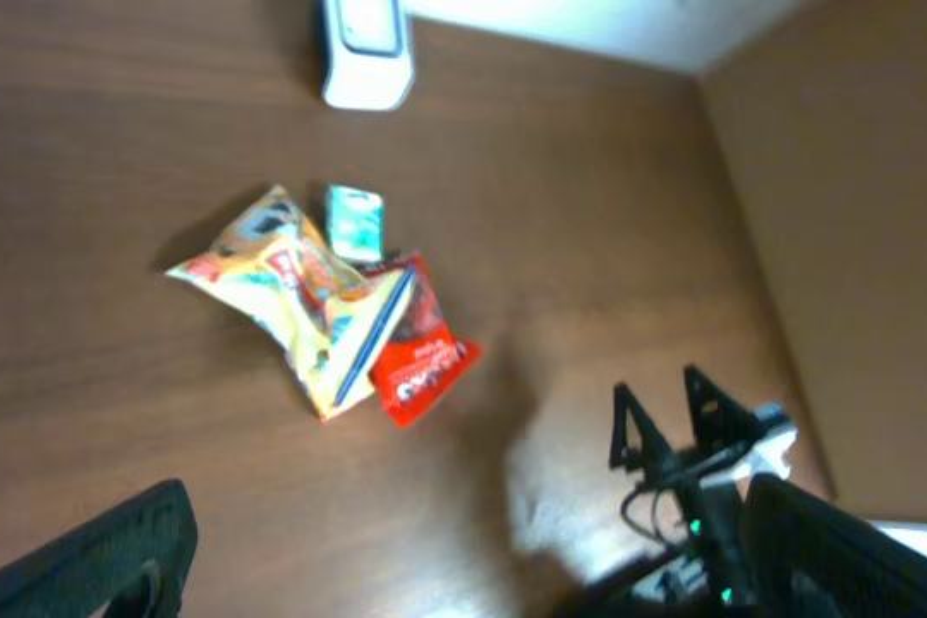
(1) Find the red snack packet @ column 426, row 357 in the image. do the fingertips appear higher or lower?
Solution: Lower.
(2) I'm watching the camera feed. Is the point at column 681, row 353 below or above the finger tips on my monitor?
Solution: Above.
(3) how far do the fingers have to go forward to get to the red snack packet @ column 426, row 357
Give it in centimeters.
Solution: 38.5 centimeters.
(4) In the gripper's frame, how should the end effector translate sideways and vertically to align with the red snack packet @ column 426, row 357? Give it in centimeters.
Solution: 4.4 centimeters to the left and 20.2 centimeters down.
